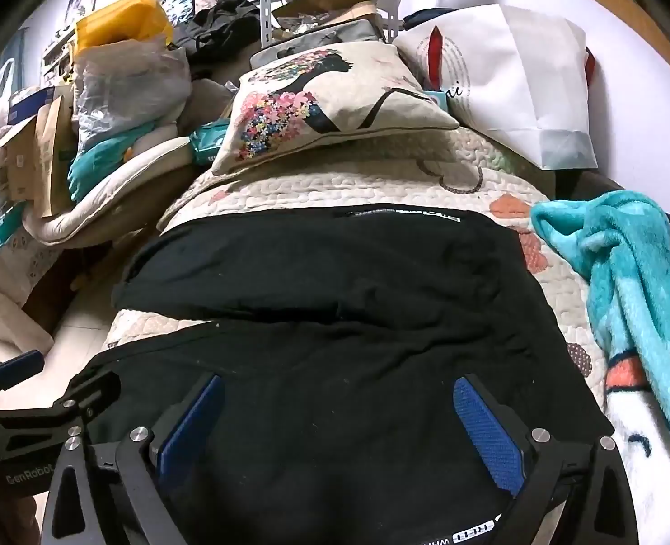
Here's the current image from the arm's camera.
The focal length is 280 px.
Depth of pixel (202, 418) from the viewer?
Answer:
The z-distance from the camera to pixel (202, 418) is 3.3 in.
Who is nearer to the camera, pixel (175, 283) or pixel (559, 351)?
Answer:
Out of pixel (175, 283) and pixel (559, 351), closest to the camera is pixel (559, 351).
Depth of pixel (110, 300) from the viewer?
Answer:
The z-distance from the camera to pixel (110, 300) is 30.5 in.
